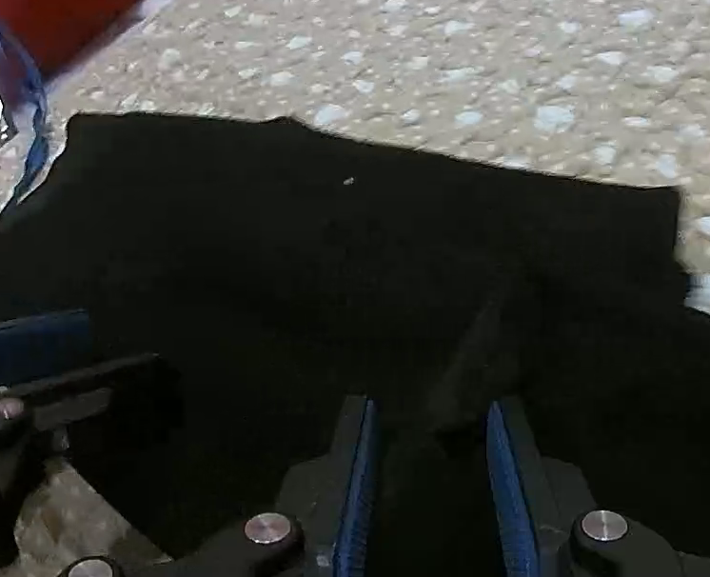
Which object lies further away from the lens, the point at [349, 273] or the point at [483, 565]?
Answer: point at [349, 273]
Check: the point at [171, 475] nearer than 6.7cm to camera?
Answer: No
Distance of the point at [483, 565] relative to the point at [238, 303]? Measure in centimeters.
Answer: 10.4
What depth would a depth sensor at the camera report for the point at [266, 81]? Measure in centimeters.
Answer: 29.4
Please compute the straight-line distance between the point at [266, 81] and the point at [323, 543]. Measure in centimeters.
Answer: 26.3
what depth is the point at [323, 543] at
Measure in centimeters.
Answer: 7.8
Where along the depth axis is the point at [238, 303], counting from the camera? Measure in centimeters.
Answer: 17.8
what is distance of the point at [114, 280] to the camera
Measure in centimeters.
Answer: 20.5
